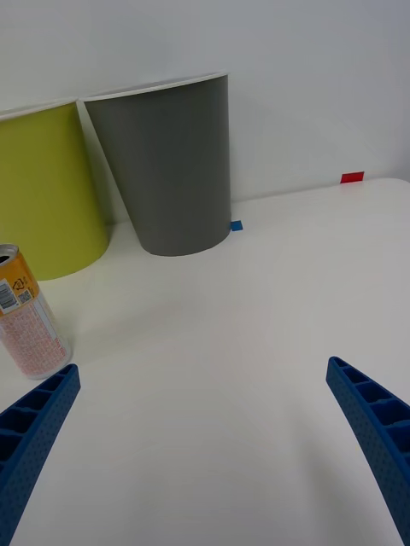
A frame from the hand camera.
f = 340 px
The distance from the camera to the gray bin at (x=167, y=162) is 41.9 cm.
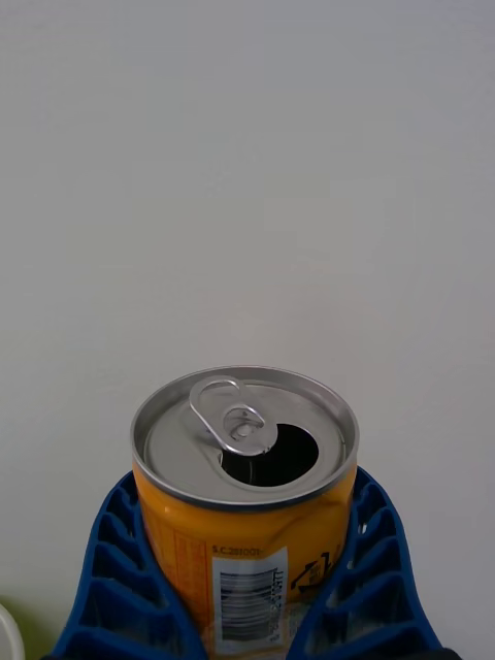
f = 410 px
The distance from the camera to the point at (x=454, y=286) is 22.8 cm.
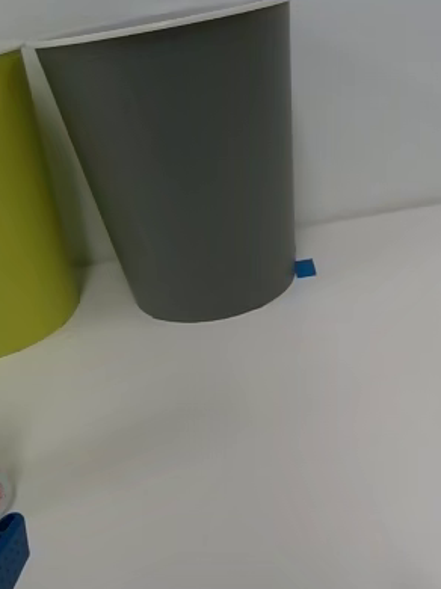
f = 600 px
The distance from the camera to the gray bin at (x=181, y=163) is 43.6 cm.
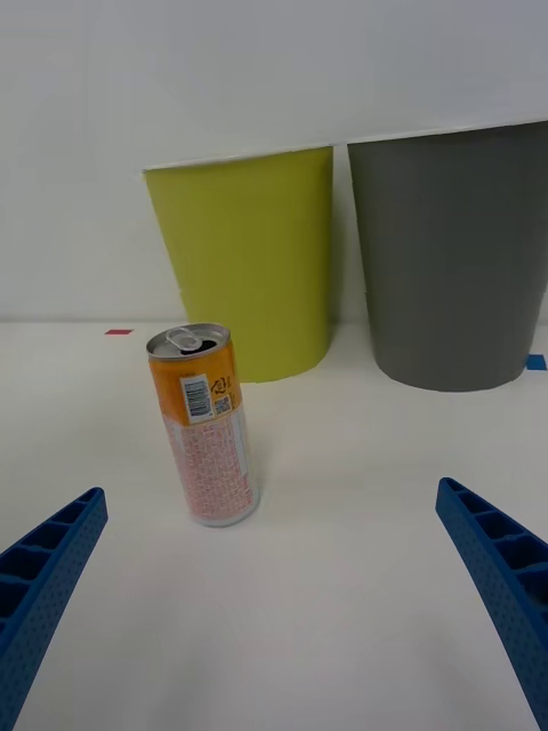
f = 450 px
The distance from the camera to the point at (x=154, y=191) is 42.5 cm.
